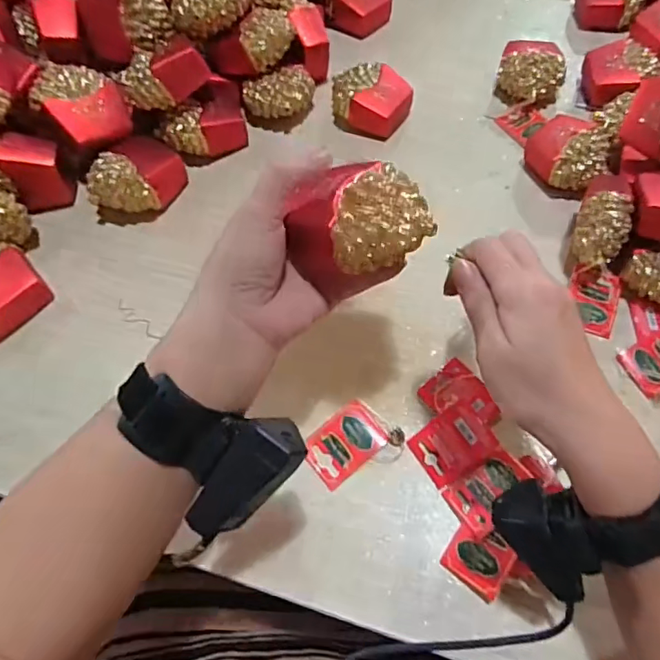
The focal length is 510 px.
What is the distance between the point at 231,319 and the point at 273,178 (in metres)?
0.079

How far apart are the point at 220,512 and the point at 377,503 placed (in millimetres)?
141

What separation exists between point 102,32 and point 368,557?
22.11 inches

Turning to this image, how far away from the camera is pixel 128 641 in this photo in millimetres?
535

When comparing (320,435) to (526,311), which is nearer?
(526,311)

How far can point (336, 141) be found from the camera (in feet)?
1.813

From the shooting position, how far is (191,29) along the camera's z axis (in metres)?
0.521

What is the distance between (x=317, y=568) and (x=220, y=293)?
8.72 inches

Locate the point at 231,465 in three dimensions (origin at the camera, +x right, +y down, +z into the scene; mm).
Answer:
(-48, 72, 290)

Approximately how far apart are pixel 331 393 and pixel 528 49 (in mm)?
435

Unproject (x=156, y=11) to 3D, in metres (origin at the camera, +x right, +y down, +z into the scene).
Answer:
(-0.165, -0.320, 0.542)

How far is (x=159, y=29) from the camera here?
0.550m

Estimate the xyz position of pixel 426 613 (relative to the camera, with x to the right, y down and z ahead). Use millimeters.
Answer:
(72, 198, 355)

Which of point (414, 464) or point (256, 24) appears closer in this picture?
point (414, 464)

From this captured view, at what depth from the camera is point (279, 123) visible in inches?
22.67

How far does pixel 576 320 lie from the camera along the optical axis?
0.263m

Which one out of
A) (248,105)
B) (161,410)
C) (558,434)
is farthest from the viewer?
(248,105)

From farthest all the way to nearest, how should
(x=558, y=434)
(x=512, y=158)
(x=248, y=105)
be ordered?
1. (x=248, y=105)
2. (x=512, y=158)
3. (x=558, y=434)

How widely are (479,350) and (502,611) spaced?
205mm

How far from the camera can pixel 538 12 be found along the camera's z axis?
0.622 meters

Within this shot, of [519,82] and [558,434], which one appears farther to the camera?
[519,82]

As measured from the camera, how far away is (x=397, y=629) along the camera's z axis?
1.178 feet

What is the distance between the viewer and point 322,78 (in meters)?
0.587
